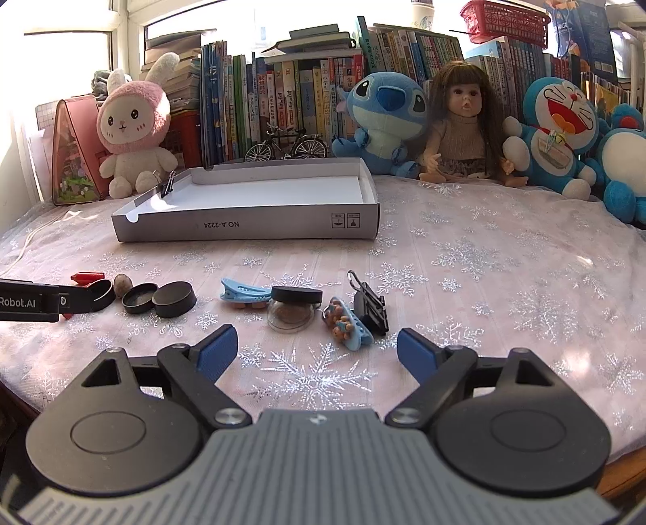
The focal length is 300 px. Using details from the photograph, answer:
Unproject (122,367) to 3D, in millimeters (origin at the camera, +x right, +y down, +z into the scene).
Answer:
(-57, 32, 69)

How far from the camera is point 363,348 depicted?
169 millimetres

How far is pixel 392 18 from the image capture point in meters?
0.571

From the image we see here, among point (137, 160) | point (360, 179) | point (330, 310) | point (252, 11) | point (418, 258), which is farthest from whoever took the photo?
point (252, 11)

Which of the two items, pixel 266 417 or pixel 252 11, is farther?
pixel 252 11

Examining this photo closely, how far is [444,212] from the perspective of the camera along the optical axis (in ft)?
1.117

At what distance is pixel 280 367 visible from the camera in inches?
6.20

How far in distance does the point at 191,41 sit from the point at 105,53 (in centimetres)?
44.4

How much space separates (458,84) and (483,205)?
223 millimetres

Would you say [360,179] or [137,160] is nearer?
[360,179]

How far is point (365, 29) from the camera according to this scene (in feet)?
1.615

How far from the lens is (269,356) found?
0.164 m

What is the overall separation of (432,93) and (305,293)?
0.450m

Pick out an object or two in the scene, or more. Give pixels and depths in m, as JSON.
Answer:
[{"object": "black binder clip", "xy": [370, 309], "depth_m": 0.181}, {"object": "small jar", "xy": [294, 309], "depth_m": 0.186}, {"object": "bear clip", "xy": [346, 327], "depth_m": 0.167}, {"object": "open white box", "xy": [250, 220], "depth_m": 0.282}, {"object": "blue hair clip", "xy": [243, 292], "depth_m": 0.203}]

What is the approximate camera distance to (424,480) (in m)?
0.037

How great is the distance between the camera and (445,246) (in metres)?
0.270

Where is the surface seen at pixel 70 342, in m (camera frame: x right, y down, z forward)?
(-0.190, 0.065, 0.164)

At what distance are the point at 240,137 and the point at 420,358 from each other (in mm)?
631
